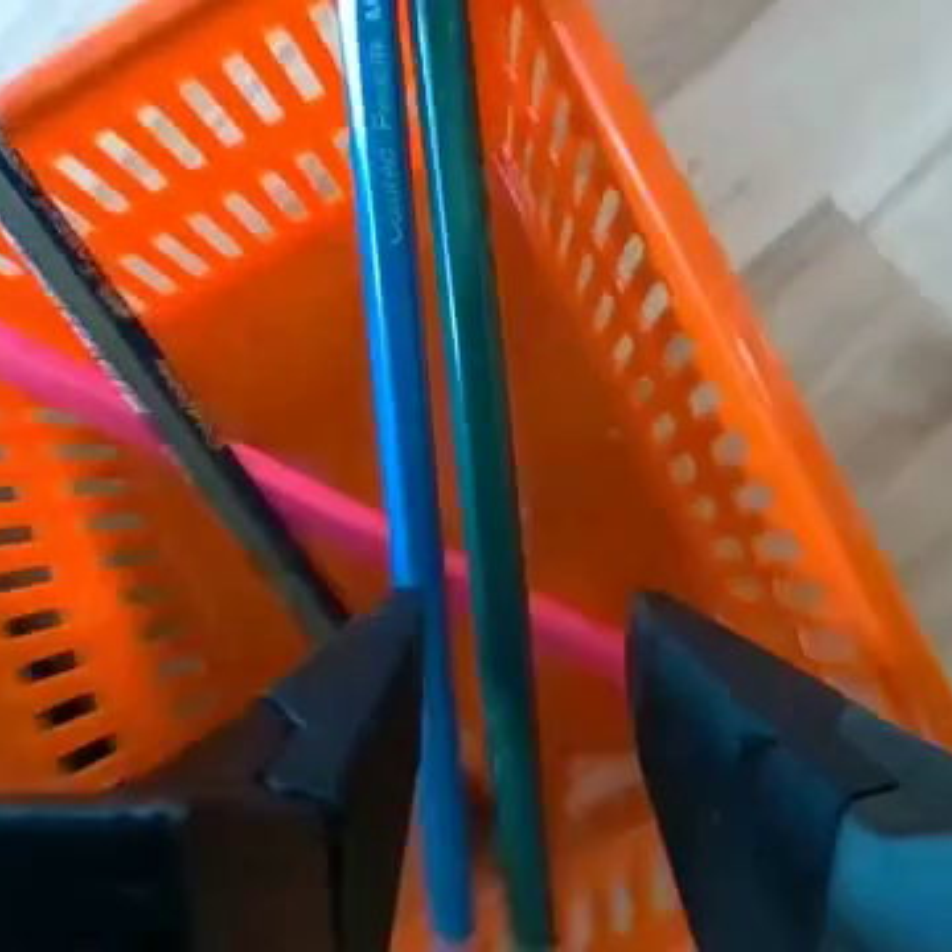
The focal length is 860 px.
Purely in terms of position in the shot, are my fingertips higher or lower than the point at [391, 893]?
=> higher
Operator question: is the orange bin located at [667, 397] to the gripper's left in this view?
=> nope
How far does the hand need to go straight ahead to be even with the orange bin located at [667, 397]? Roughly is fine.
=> 3 cm
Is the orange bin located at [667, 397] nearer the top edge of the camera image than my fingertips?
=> yep
